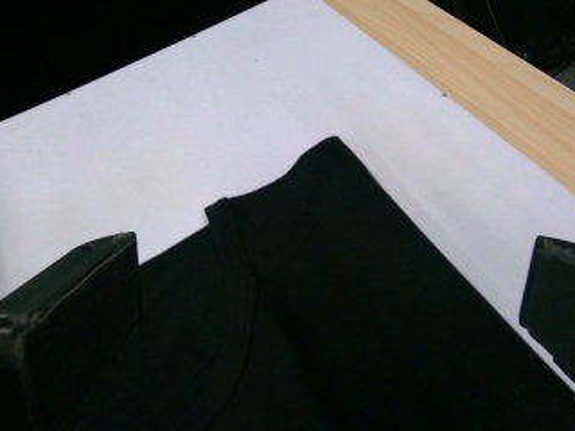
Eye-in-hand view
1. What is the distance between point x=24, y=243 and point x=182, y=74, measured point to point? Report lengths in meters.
0.185
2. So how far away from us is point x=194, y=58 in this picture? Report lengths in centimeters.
35.5
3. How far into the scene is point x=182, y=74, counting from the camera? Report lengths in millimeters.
345
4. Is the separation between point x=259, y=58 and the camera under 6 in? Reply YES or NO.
NO
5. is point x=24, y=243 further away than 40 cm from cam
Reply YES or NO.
NO
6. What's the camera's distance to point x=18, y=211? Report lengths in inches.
11.3
